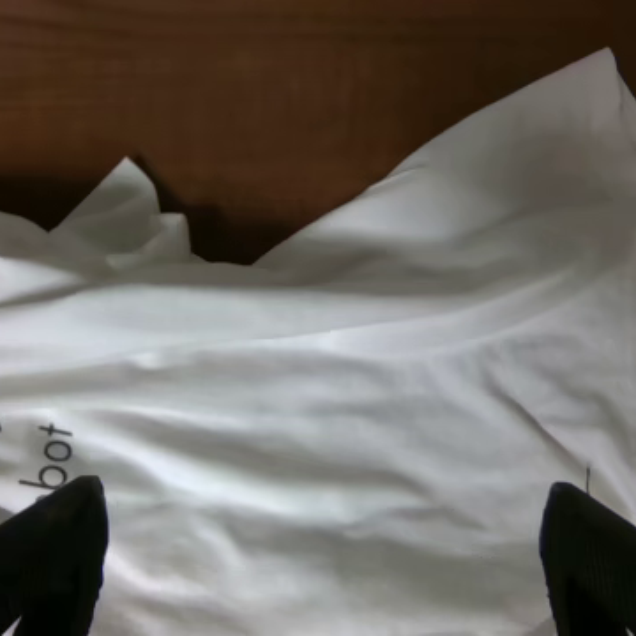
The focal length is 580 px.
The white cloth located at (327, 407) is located 16.5 centimetres from the end effector's fingertips.
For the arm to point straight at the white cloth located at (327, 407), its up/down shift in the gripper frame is 7.4 centimetres down.
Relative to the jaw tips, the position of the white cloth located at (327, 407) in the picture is higher.
